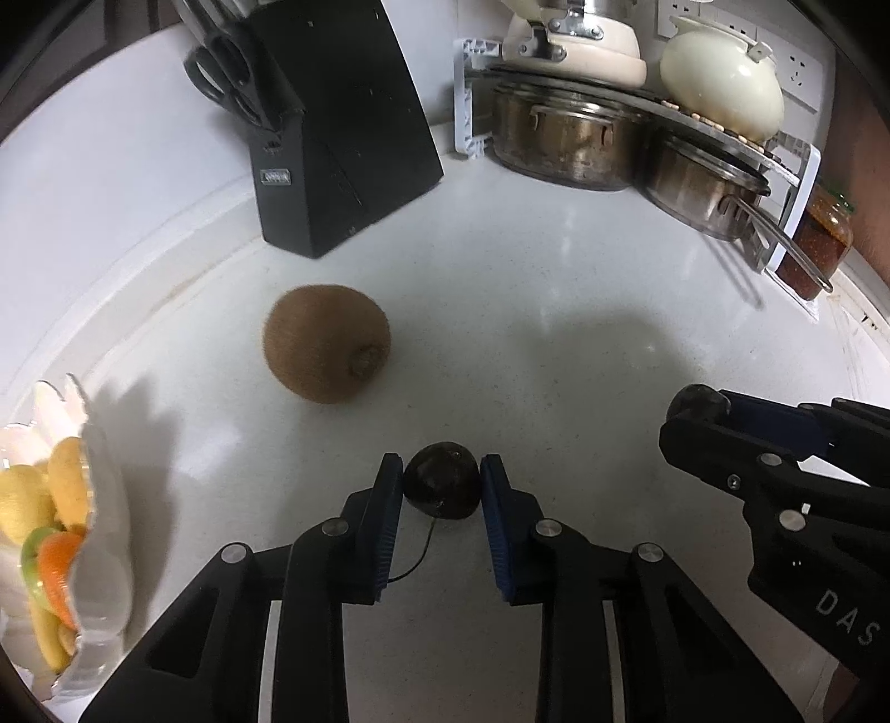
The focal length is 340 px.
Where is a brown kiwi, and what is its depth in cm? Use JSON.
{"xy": [326, 337], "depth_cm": 12.8}
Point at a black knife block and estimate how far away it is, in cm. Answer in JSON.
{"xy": [350, 154], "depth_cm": 20.5}
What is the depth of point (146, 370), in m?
0.186
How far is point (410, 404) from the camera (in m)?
0.162
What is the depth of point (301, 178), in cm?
19.2
